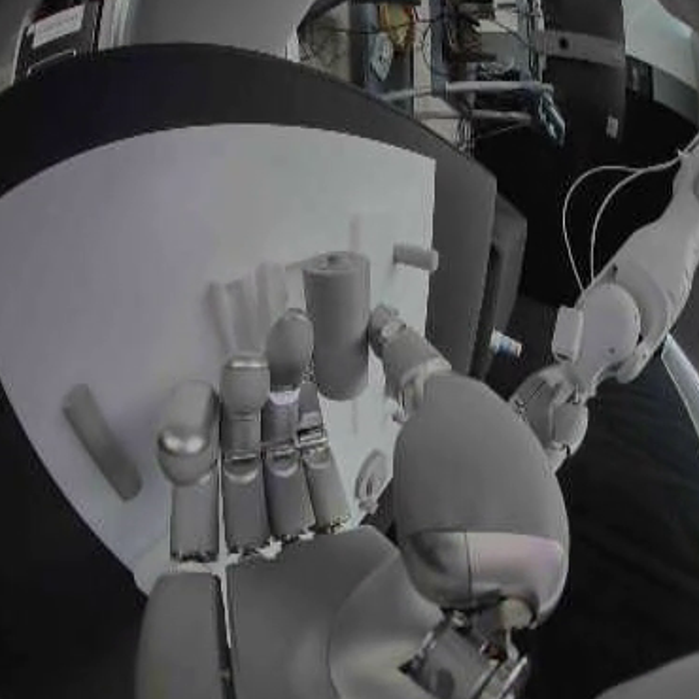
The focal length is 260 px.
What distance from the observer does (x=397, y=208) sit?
9.54 inches

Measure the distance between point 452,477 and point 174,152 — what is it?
6.29 inches

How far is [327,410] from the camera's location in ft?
0.752

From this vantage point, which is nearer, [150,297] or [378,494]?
[150,297]

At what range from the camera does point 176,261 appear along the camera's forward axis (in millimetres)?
110

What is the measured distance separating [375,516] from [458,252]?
0.406 m

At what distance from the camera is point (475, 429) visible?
6.3 centimetres

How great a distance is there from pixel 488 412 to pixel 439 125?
2248mm

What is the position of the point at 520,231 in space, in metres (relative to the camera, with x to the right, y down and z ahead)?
(1.041, -0.608, 1.303)

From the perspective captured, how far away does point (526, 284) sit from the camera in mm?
2378

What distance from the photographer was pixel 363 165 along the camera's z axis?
0.196 meters

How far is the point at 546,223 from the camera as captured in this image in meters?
2.037

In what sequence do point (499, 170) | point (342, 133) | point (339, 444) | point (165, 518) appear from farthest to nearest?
point (499, 170) → point (339, 444) → point (342, 133) → point (165, 518)

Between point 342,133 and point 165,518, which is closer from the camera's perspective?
point 165,518

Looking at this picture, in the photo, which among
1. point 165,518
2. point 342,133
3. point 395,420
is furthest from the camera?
point 395,420

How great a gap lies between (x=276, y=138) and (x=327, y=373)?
12.1 cm

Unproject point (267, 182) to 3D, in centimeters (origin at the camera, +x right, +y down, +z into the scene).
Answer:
(-5.0, -8.2, 13.9)

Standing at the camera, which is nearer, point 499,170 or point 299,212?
point 299,212

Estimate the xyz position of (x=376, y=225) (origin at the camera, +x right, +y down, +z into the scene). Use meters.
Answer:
(0.024, -0.090, 0.221)

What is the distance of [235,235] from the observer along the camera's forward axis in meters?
0.132

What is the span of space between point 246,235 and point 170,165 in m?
0.053

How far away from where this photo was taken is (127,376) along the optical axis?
3.88 inches
